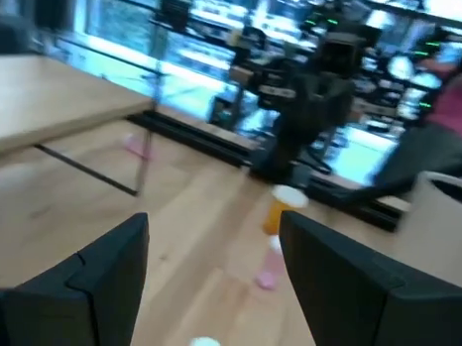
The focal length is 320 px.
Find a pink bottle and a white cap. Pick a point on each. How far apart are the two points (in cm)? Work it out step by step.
Pink bottle: pixel (273, 270), depth ≈ 39.6 cm
White cap: pixel (288, 195), depth ≈ 44.8 cm
Gap in the image plane ≈ 9.5 cm
Depth gap = 44.8 - 39.6 = 5.2 cm
Straight-line distance = sqrt(gap in the image plane^2 + depth gap^2) = sqrt(9.5^2 + 5.2^2) = 10.8 cm
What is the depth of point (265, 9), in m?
3.700
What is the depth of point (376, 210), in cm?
58.3
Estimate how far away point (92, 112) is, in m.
0.318
